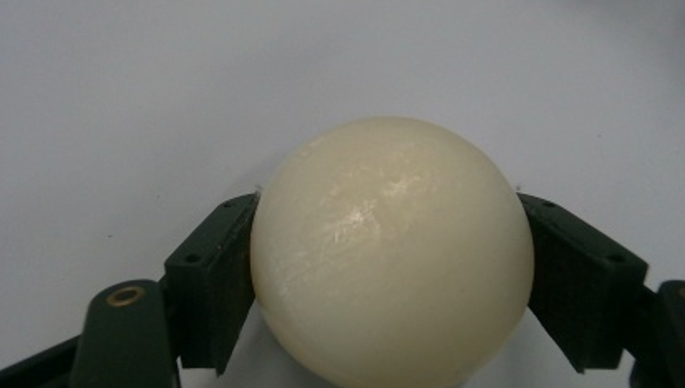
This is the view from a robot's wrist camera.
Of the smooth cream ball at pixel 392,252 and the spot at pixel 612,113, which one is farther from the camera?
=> spot at pixel 612,113
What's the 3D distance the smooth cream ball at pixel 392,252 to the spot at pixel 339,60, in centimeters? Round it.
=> 10
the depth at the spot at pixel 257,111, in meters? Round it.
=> 0.13
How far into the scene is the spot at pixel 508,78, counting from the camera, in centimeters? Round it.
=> 14
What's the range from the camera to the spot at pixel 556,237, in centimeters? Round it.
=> 8
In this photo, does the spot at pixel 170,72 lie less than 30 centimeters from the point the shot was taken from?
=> Yes.
